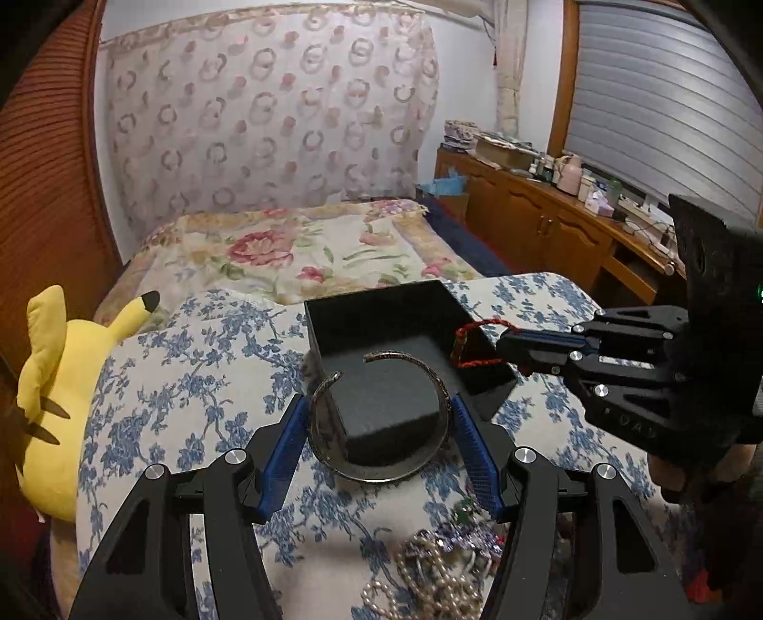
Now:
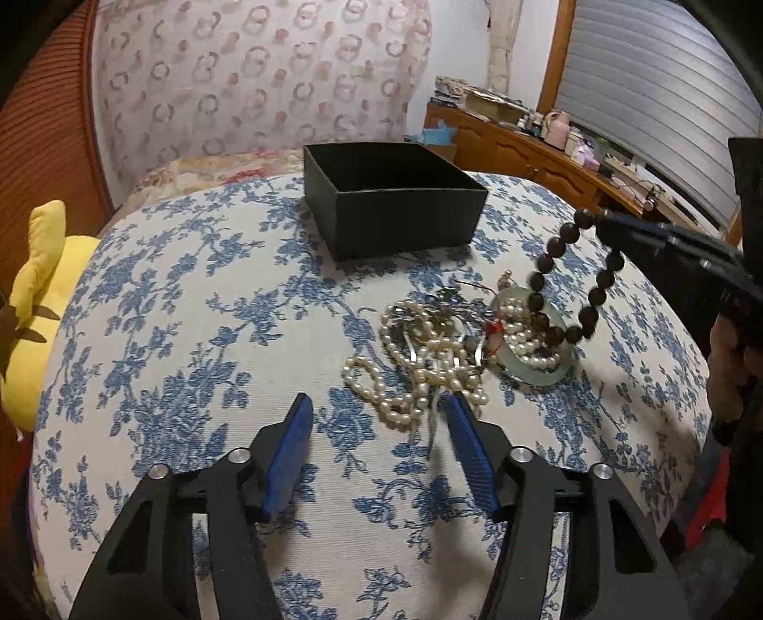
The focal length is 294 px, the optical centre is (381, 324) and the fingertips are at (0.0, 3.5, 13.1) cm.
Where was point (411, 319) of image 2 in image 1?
[424, 555]
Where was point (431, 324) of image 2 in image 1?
[442, 560]
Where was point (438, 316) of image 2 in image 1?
[450, 551]
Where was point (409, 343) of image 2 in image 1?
[421, 572]
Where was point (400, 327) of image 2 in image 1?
[413, 558]
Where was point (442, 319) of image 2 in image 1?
[453, 552]
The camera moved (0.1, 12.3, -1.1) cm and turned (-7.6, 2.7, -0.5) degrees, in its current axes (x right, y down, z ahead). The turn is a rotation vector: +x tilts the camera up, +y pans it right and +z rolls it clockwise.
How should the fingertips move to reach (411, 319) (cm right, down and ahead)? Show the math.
In image 1: (424, 555)
Lens distortion: too large to triangulate
Depth by eye ≈ 16.6 cm
Right of the camera = (x - centre x) · depth / focal length = (411 - 381) · 16.6 / 294 = 1.7 cm
Down from the camera = (y - centre y) · depth / focal length = (319 - 324) · 16.6 / 294 = -0.3 cm
Offset = (right, down, depth) - fingertips = (1.7, -0.3, 16.6) - (0.0, 3.5, 13.1) = (1.7, -3.8, 3.5) cm
Between the fingers? no
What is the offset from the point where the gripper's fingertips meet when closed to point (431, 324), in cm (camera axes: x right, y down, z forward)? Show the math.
In image 1: (442, 560)
Lens distortion: too large to triangulate
Depth by eye ≈ 16.2 cm
Right of the camera = (x - centre x) · depth / focal length = (431 - 381) · 16.2 / 294 = 2.8 cm
Down from the camera = (y - centre y) · depth / focal length = (324 - 324) · 16.2 / 294 = 0.0 cm
Offset = (right, down, depth) - fingertips = (2.8, 0.0, 16.2) - (0.0, 3.5, 13.1) = (2.8, -3.5, 3.1) cm
Between the fingers? no
